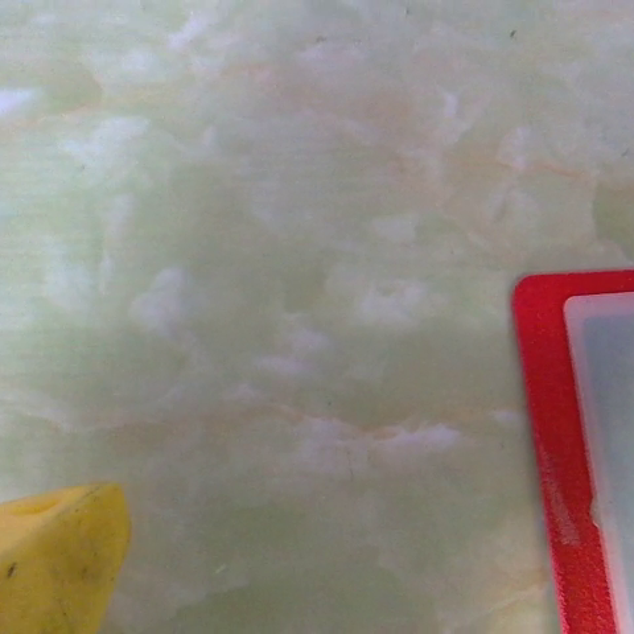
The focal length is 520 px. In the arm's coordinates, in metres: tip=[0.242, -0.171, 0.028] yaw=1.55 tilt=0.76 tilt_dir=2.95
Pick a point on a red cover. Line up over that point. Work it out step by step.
Red cover: pixel (540, 296)
Where the gripper would land: (372, 473)
Gap right in the image ≈ 0.039 m
Gap up in the image ≈ 0.041 m
Image right, in the arm's axes = (cos(yaw), sin(yaw)) = (cos(1.55), sin(1.55)) = (0.021, 1.000)
Image up, in the arm's axes = (-sin(yaw), cos(yaw)) = (-1.000, 0.021)
Move = gap right · image right + gap up · image up = 0.039 · (0.021, 1.000) + 0.041 · (-1.000, 0.021) = (-0.040, 0.040) m
Target = tip + move = (0.242, -0.171) + (-0.040, 0.040) = (0.202, -0.131) m
Length of the move = √((-0.040)² + 0.040²) = 0.057 m
Already lined up (within 0.02 m)? 0.057 ≥ 0.02, so no
